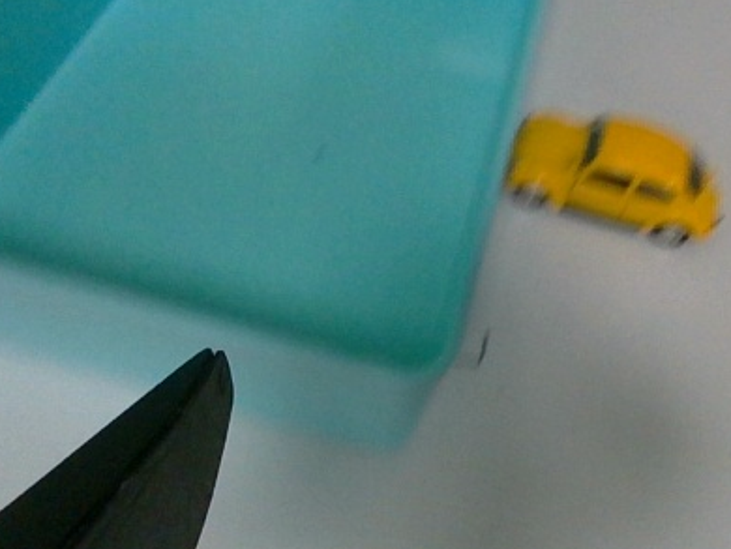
Looking at the image, how far left or right of the fingertips is the turquoise bin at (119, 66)? Roughly is fine.
Answer:
0.19 m to the left.
How far to the left or right of where the gripper is pointing is the toy at (617, 169)? Roughly is fine.
Answer:
0.07 m to the right.
Teleop check — nudging the hand 0.1 m forward, would it still be short of the toy at (617, 169)?
Answer:
Yep.
By how much should the gripper move forward to bring its tips level with the turquoise bin? Roughly is fine.
Answer:
0.30 m.
